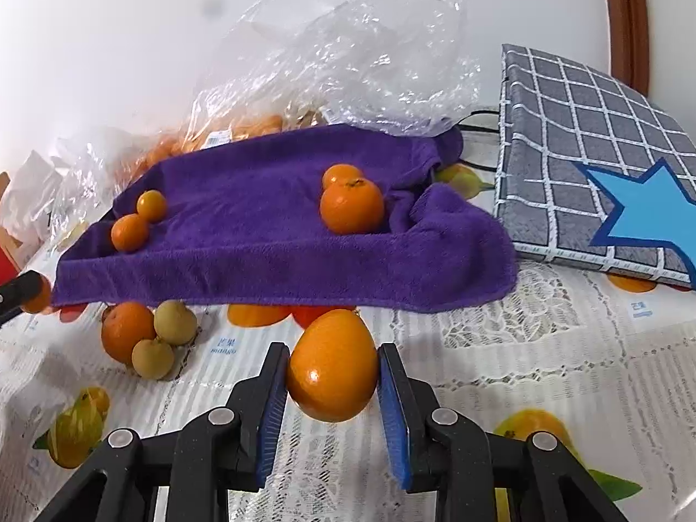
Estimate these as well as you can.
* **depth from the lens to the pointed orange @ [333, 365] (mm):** 101
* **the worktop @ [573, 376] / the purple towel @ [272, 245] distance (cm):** 17.3
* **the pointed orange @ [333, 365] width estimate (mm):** 30
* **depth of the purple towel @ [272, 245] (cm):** 18.7
